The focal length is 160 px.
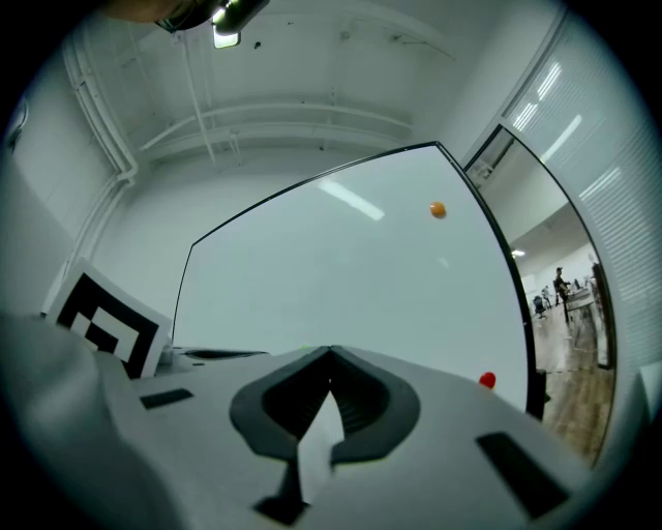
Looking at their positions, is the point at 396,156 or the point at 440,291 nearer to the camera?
the point at 440,291

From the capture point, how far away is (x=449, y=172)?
278mm

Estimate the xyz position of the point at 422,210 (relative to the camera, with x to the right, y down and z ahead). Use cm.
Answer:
(18.1, -11.2, 27.7)

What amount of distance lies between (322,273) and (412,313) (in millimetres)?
181

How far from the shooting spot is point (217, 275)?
464 mm

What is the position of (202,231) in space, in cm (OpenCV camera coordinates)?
(-111.4, -30.4, 109.8)

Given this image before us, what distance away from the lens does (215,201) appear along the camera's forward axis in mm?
1219

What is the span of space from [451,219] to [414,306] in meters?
0.181

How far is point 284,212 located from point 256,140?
1983mm

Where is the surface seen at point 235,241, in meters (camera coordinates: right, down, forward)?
(-0.335, -0.087, 0.488)

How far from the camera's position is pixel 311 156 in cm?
168.2

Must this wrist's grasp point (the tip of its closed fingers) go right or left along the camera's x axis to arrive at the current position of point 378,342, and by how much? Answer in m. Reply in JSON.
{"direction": "right", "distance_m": 0.081}

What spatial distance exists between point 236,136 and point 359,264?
183.9 cm

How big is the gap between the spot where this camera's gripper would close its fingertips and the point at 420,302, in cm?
19.2

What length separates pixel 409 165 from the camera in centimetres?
32.7

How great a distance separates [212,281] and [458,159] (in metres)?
1.906

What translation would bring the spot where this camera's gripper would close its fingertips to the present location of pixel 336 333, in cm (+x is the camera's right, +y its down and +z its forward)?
(1.5, 6.5, 15.5)

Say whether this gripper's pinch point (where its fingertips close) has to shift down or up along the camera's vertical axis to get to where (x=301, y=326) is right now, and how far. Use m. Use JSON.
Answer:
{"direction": "down", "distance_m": 0.064}

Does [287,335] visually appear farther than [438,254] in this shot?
Yes

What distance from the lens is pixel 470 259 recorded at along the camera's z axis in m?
0.214

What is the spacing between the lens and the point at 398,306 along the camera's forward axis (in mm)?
239

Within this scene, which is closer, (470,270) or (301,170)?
(470,270)

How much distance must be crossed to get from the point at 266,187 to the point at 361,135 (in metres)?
1.277

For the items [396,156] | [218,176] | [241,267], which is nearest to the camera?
[396,156]

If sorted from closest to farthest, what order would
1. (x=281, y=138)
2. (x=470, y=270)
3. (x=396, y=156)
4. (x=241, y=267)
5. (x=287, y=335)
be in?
(x=470, y=270) → (x=287, y=335) → (x=396, y=156) → (x=241, y=267) → (x=281, y=138)

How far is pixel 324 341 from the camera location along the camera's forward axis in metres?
0.264

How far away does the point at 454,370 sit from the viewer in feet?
0.560
